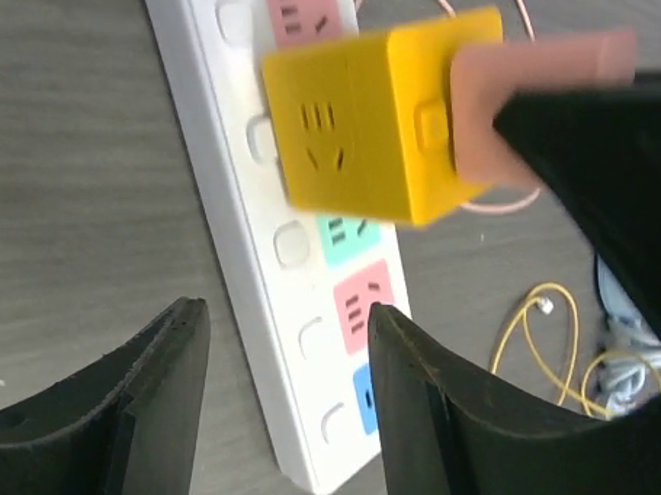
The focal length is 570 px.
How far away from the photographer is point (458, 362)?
3.96 inches

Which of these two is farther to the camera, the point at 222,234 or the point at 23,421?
the point at 222,234

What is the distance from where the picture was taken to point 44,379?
0.189m

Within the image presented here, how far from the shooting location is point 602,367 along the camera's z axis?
50.6cm

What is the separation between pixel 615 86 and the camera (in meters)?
0.136

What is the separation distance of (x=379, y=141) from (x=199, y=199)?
0.086 metres

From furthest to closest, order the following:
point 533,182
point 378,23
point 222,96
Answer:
point 378,23 > point 222,96 > point 533,182

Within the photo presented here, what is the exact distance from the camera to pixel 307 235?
8.83 inches

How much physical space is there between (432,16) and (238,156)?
16.9 centimetres

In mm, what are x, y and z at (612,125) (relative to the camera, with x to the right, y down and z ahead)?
(65, -28, 135)

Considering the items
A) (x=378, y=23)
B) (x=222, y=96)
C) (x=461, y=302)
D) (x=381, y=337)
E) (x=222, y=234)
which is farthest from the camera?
(x=461, y=302)

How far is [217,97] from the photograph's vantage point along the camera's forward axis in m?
0.191

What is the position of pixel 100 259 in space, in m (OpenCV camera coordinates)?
(-0.082, 0.004, 0.199)

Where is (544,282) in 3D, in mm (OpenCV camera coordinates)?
(155, 25, 424)

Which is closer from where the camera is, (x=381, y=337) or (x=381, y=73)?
(x=381, y=337)

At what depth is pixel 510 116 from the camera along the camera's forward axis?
15.3 centimetres

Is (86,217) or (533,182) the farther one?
(86,217)

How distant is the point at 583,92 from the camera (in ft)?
0.454

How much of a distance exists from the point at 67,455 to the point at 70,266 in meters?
0.151

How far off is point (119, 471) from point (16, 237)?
0.134 meters

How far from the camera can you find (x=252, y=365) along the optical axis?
236 mm

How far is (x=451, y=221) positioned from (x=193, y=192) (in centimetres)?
17.1

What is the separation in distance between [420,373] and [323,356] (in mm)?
146
